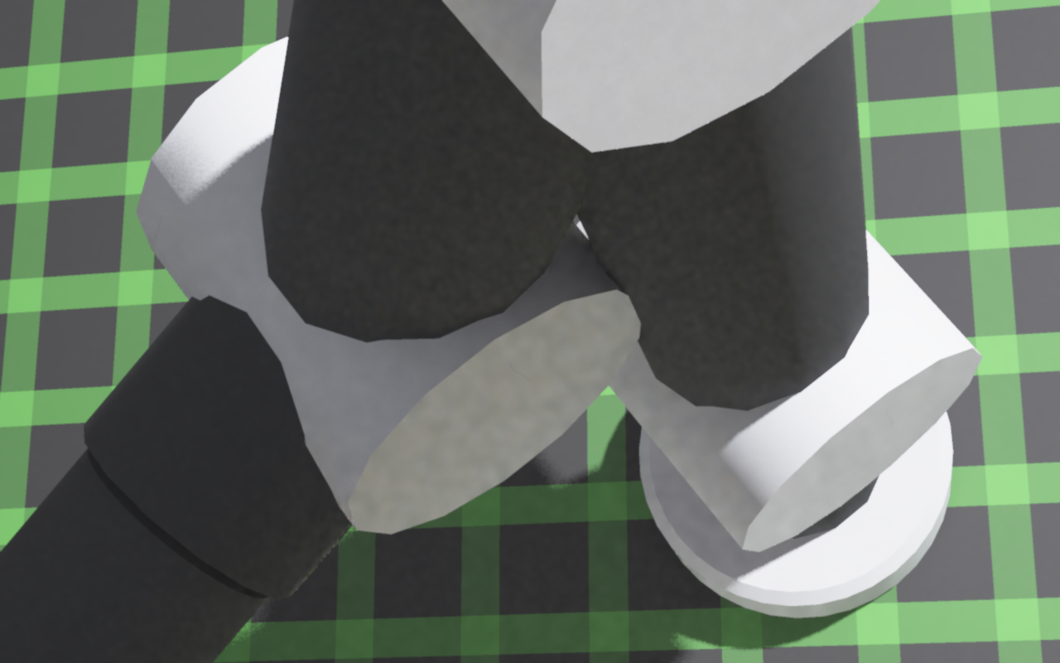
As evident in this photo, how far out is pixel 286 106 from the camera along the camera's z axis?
0.337m

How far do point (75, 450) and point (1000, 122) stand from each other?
14.36 inches

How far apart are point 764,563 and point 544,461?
9.9cm

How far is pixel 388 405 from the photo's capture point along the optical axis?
377mm

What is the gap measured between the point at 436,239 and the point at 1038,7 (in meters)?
0.425

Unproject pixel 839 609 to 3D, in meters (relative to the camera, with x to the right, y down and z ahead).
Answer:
(0.104, 0.093, 0.631)

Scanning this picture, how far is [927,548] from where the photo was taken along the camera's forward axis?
2.082ft

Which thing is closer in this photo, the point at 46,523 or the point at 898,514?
the point at 46,523

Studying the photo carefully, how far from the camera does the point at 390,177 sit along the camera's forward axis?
0.312 meters

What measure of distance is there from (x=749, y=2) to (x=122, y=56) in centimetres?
56.5

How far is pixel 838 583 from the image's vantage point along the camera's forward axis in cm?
60.9

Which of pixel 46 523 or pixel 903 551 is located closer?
pixel 46 523

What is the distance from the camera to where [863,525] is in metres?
0.612

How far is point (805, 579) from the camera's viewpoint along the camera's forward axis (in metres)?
0.611

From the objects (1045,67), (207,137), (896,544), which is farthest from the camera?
(1045,67)

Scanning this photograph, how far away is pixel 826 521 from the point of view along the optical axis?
60.0 cm

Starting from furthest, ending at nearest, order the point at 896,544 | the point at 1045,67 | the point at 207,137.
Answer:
the point at 1045,67 > the point at 896,544 > the point at 207,137

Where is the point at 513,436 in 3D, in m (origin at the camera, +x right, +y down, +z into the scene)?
(-0.004, 0.024, 0.425)

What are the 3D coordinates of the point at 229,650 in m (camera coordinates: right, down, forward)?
(-0.108, 0.115, 0.680)

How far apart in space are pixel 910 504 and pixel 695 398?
17.8cm

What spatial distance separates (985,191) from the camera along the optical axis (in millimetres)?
673
